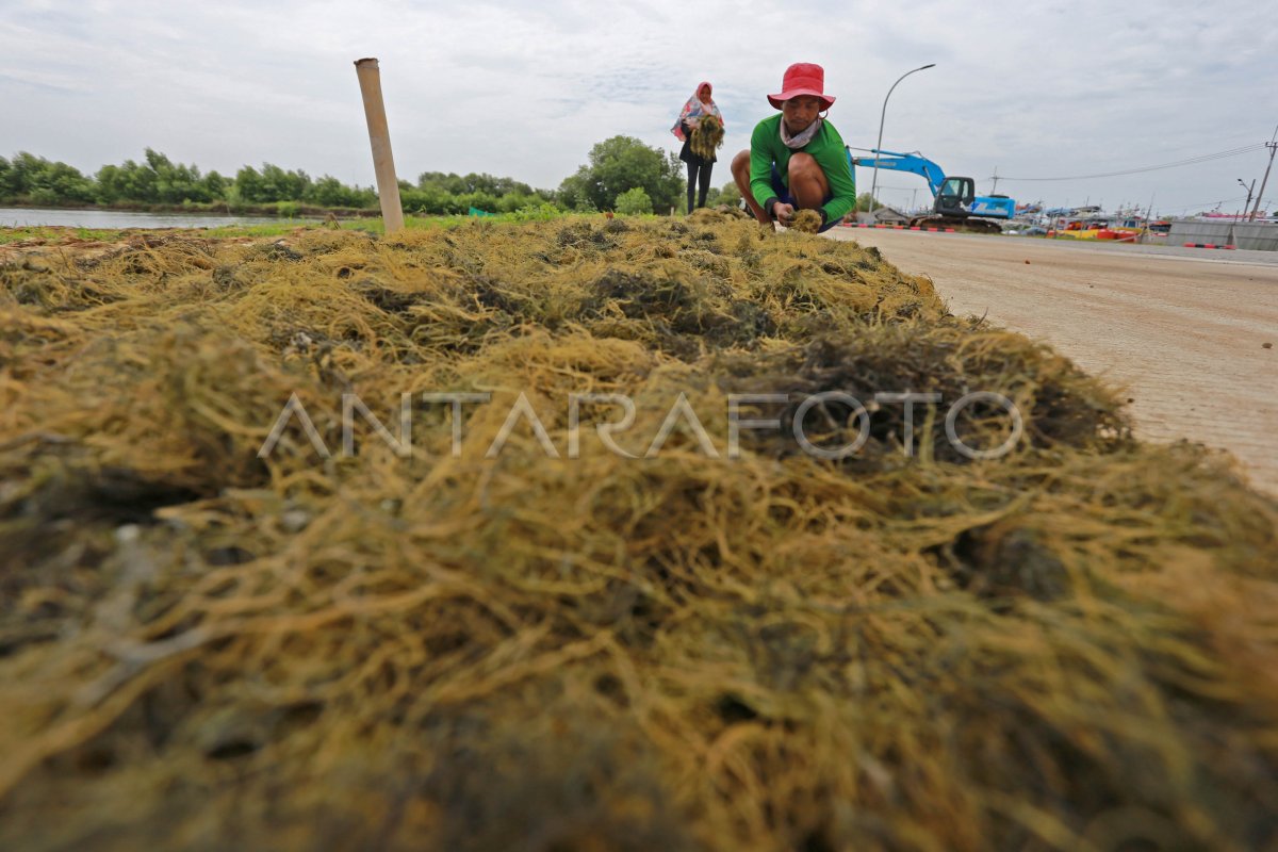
Can you tell how far the vertical white pipe at pixel <379, 143> is from the camera in feet? Answer in JSON.
=> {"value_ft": 13.2}
What's the depth to the surface at <296, 629> in feet? Answer in JSON.
=> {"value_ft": 5.9}
How far into the scene is the green long-sleeve shirt at pixel <818, 151>, counting from the camera in feet? Answer in JSON.
=> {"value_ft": 12.4}
camera to the surface at <1128, 688> distance pls
Use feet. Answer in JSON.
=> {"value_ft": 5.7}
what depth is the surface at <186, 481> at
Use feet. Answer in JSON.
=> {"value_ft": 6.3}
Distance of the surface at <1196, 509> from camera < 4 ft? Answer in JSON.
=> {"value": false}
